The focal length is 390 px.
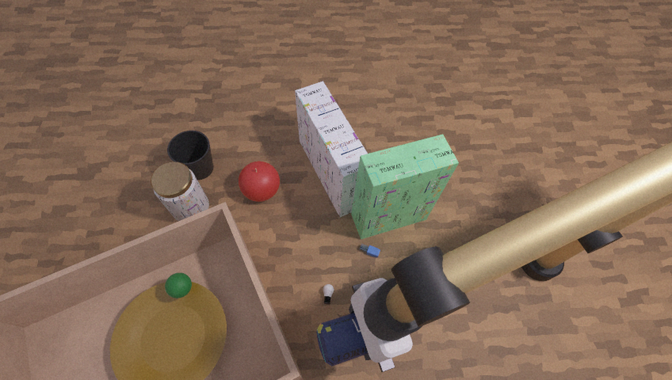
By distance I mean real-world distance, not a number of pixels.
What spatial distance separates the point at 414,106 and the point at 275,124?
33.1cm

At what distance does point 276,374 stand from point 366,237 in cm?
29.1

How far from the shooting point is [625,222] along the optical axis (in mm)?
539

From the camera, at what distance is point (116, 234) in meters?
0.75

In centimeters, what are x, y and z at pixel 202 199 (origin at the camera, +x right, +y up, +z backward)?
(-25.4, -1.7, -74.0)

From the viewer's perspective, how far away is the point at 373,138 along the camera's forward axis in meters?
0.88

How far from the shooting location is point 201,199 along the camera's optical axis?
0.74 meters

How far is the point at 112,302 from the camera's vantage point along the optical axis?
68.9 centimetres

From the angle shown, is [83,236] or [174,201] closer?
[174,201]

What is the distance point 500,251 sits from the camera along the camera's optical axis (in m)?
0.35

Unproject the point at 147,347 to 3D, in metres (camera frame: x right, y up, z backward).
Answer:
(-0.317, -0.264, -0.652)

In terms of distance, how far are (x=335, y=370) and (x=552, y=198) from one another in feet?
1.85

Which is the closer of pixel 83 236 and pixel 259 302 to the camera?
pixel 259 302

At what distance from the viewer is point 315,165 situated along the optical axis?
81.2 centimetres

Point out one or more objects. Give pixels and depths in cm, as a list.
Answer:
- ball (178, 285): 64.7 cm
- box (401, 184): 59.9 cm
- bulb (327, 293): 69.4 cm
- plug (370, 250): 73.8 cm

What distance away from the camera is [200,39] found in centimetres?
101.3

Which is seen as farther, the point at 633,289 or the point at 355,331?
the point at 633,289

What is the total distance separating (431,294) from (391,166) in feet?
0.91
